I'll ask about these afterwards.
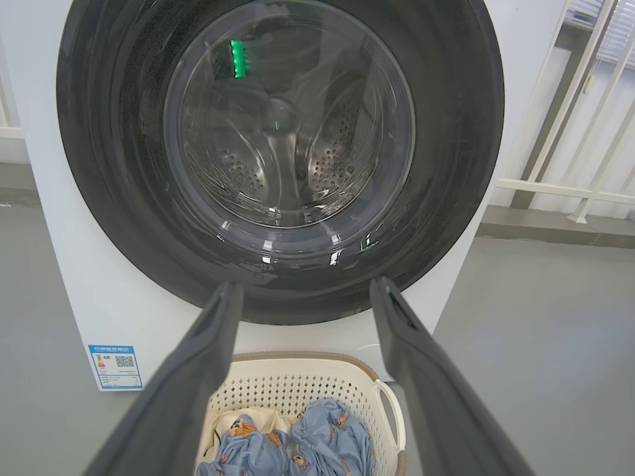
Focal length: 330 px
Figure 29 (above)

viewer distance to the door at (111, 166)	0.343 metres
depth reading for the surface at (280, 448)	0.479 metres
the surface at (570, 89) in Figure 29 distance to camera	1.266 metres
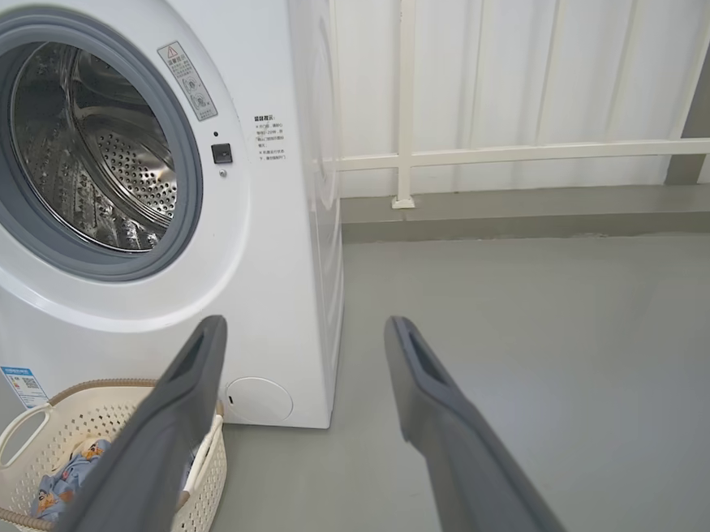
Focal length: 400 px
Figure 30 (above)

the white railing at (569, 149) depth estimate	1.237 metres
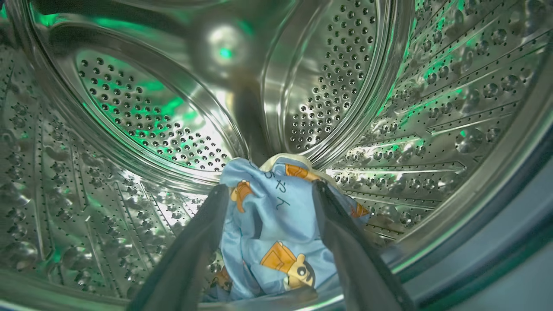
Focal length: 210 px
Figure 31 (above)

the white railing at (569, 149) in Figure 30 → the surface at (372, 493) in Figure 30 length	1.096 metres
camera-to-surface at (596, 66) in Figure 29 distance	1.197 metres
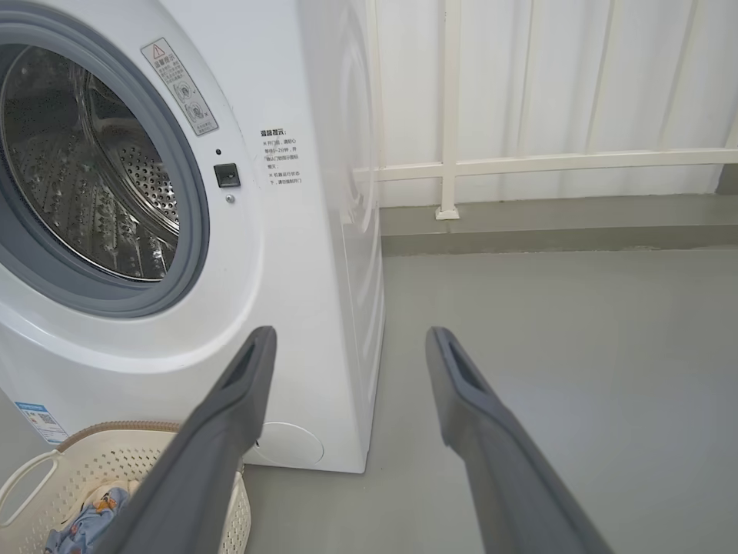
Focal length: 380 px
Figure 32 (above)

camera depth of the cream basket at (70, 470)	0.481 metres
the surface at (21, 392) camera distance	0.542 metres
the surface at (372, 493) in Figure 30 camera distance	0.564 metres
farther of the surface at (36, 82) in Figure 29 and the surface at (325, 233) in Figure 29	the surface at (325, 233) in Figure 29
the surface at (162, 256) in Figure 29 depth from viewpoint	0.399 metres
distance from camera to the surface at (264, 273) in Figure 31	0.174 metres
